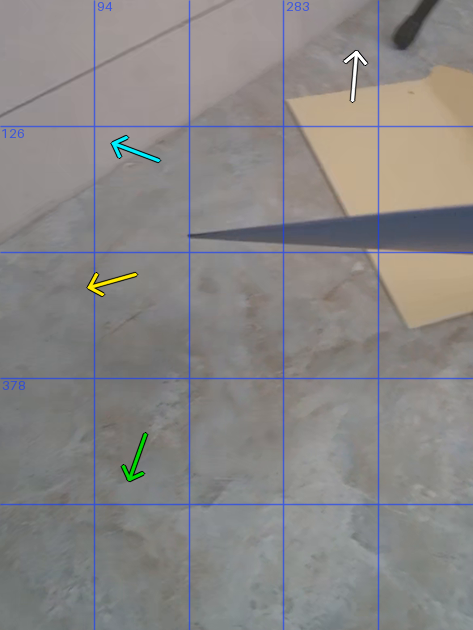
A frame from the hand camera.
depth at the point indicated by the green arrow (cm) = 25
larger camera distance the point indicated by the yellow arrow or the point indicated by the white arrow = point indicated by the white arrow
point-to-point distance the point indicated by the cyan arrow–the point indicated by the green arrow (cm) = 23
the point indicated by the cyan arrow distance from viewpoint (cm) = 38
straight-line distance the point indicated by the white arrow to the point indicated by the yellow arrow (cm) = 29
